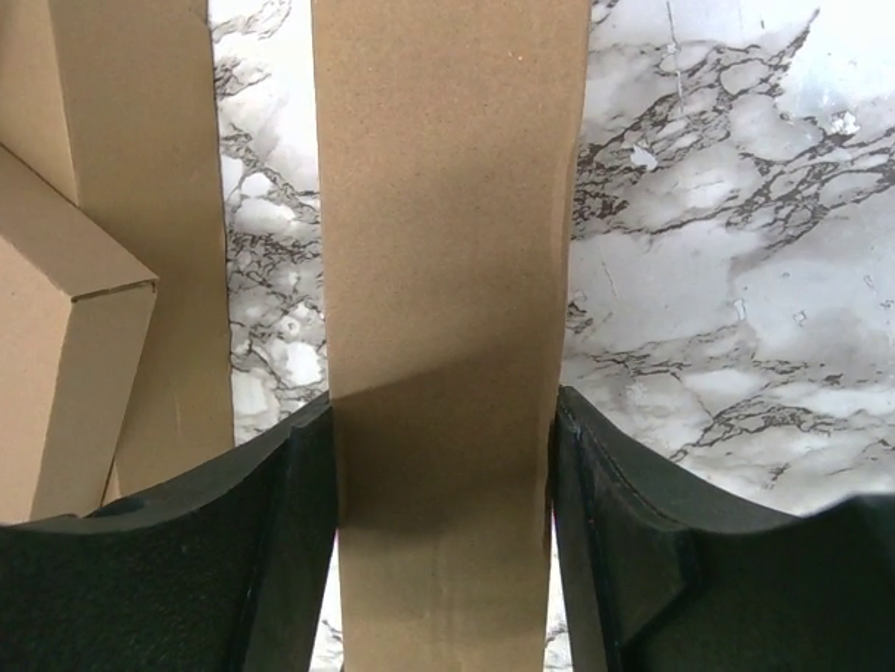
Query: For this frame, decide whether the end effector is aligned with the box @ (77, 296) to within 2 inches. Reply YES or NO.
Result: NO.
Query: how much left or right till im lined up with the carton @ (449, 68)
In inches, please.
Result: Estimate: 0.1 inches right.
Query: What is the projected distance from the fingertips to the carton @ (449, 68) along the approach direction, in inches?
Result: Estimated 1.1 inches.
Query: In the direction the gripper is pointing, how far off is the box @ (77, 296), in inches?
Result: About 1.5 inches, forward only.
